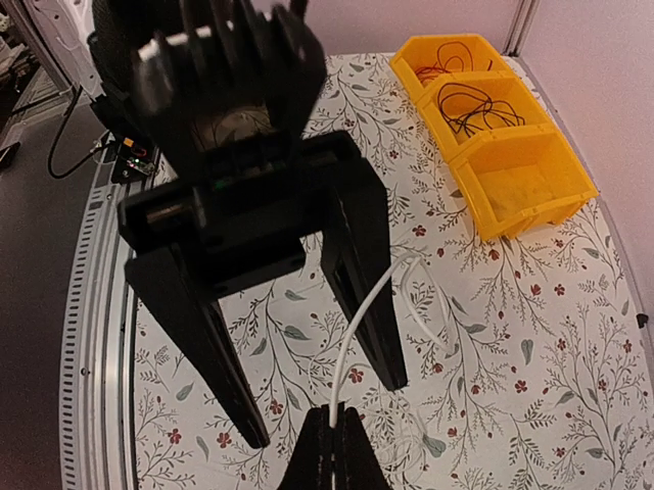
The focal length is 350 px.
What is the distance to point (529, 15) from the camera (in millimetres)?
540

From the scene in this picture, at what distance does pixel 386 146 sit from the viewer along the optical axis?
0.501 m

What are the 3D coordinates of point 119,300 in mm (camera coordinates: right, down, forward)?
(-286, 79, 412)

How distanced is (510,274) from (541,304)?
5.9cm

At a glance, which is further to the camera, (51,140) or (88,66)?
(51,140)

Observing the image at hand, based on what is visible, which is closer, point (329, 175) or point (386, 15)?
point (329, 175)

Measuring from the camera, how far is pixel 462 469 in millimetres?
312

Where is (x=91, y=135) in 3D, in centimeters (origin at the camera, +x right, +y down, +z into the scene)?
(-46.8, -21.2, 55.6)

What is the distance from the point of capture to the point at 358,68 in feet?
1.923

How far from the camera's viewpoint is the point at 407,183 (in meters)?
0.472

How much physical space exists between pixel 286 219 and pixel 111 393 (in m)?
0.396

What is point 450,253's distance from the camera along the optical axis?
0.424m

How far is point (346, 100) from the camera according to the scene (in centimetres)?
54.8

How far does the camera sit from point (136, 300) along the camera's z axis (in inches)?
16.27

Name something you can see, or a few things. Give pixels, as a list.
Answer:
- thin white cable [354,325]

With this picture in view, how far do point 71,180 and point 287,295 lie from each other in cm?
46.9

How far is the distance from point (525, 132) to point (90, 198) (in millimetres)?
680

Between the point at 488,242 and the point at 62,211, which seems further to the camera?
the point at 62,211
